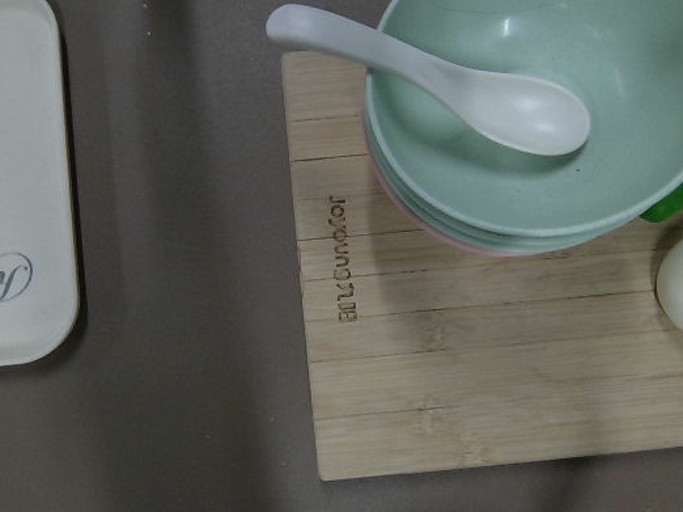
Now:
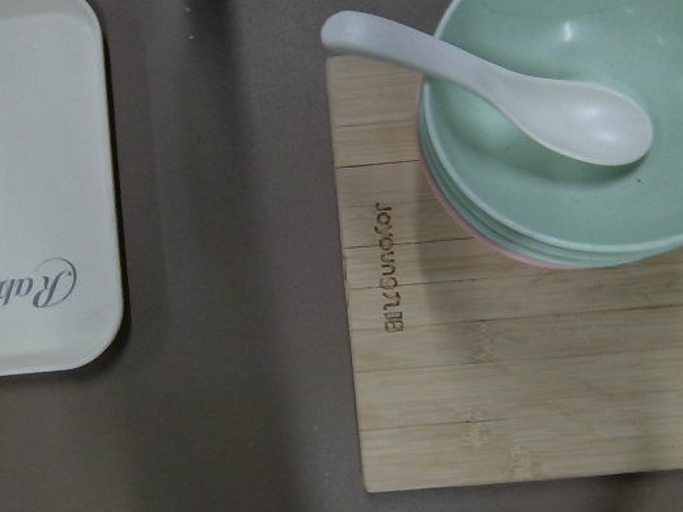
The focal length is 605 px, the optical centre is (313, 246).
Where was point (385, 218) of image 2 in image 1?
[339, 210]
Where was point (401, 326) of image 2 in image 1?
[354, 316]
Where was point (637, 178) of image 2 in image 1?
[576, 168]
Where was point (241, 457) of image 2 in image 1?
[198, 448]
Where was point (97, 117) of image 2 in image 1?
[54, 112]
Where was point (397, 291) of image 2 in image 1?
[350, 282]
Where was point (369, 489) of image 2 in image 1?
[323, 477]
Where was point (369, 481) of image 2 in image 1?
[323, 469]
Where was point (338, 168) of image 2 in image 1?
[293, 161]
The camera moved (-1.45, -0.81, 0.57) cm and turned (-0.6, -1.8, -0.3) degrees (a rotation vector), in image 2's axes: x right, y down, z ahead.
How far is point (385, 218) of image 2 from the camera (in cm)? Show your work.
Match in image 1: (339, 210)
Lens distortion: small
Corrected for the turn = (339, 210) rotated by (0.6, 1.8, 0.3) degrees = (358, 204)
Shift in x = 358 - 385 = -27 px
Pixels from centre = 358 - 313 = 45 px
Depth = (focal length * move right - pixels from centre * move ahead) / shift = (605 * (-1.45) - 45 * 0.57) / (-27) = (-877.25 - 25.65) / (-27) = -902.9 / (-27) = 33.4 cm
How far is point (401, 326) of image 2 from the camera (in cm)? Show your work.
Match in image 1: (354, 316)
Lens distortion: small
Corrected for the turn = (354, 316) rotated by (0.6, 1.8, 0.3) degrees = (373, 310)
Shift in x = 373 - 401 = -28 px
Pixels from centre = 373 - 313 = 60 px
Depth = (focal length * move right - pixels from centre * move ahead) / shift = (605 * (-1.45) - 60 * 0.57) / (-28) = (-877.25 - 34.2) / (-28) = -911.45 / (-28) = 32.6 cm
